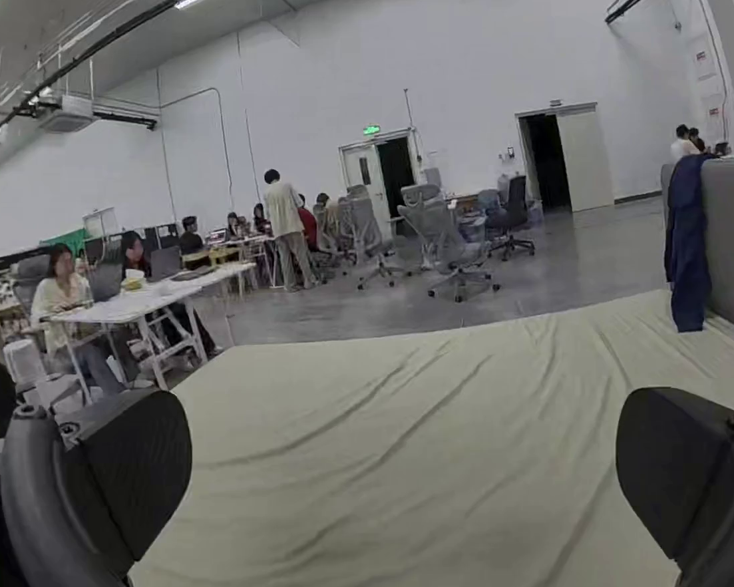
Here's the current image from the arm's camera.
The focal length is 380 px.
The spot at <189, 172> has a depth from the camera of 811 cm.
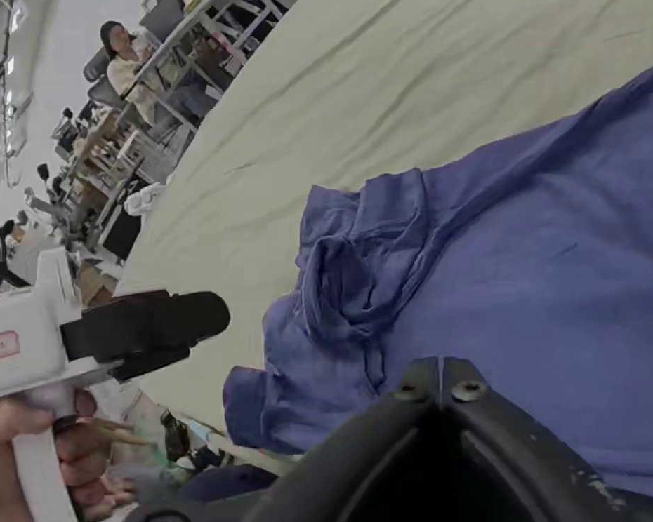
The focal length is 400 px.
The spot at <140, 419> has a depth from the camera of 169 cm.
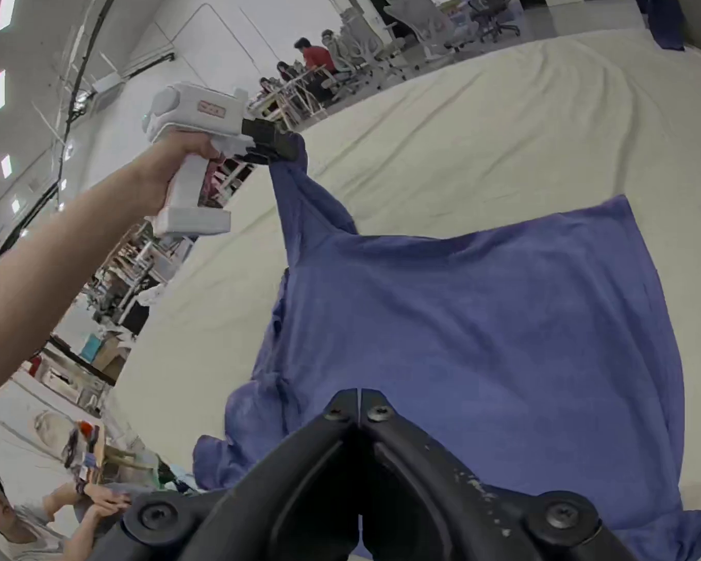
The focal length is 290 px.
The spot at <570, 149> has a depth from the camera of 33 cm.
